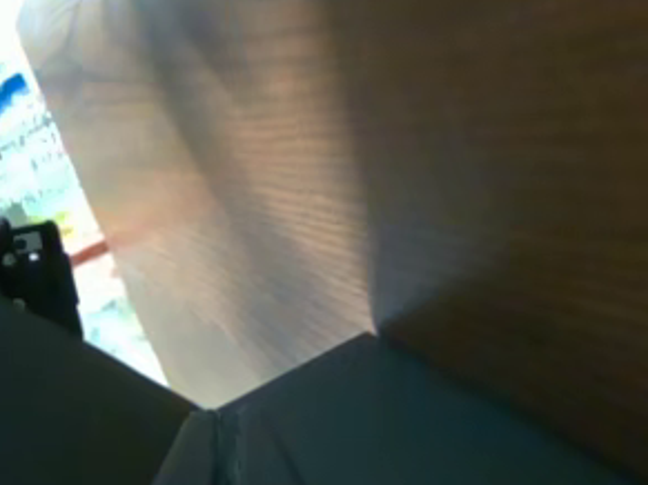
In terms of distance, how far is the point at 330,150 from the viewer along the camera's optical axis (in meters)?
0.28

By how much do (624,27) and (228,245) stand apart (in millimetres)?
343

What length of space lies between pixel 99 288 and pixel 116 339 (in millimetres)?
100

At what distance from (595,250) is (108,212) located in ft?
2.43

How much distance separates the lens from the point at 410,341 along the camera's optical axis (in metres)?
0.30

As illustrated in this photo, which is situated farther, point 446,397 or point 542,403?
point 446,397

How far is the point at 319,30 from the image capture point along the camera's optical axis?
0.25m

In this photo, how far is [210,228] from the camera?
486 mm

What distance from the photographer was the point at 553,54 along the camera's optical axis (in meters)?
0.17

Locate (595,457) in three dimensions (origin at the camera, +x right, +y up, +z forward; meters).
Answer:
(0.078, -0.063, 0.230)

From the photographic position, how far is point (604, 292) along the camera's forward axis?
192mm

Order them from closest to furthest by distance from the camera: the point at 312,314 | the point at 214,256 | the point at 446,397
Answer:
the point at 446,397 < the point at 312,314 < the point at 214,256

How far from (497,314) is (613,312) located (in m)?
0.05

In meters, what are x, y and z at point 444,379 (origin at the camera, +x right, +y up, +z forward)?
(0.044, -0.051, 0.284)

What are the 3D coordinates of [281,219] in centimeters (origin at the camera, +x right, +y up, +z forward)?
(-2.2, 1.2, 36.2)

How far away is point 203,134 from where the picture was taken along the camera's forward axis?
1.337 ft

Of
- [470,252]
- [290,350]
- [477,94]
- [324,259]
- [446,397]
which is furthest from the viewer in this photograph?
[290,350]

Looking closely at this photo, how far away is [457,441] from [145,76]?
318 mm

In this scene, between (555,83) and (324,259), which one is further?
(324,259)

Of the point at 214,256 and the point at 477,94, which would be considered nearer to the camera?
the point at 477,94

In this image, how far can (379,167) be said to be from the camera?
0.26m

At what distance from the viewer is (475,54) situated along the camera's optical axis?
0.622 ft

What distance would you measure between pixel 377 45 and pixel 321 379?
0.447ft
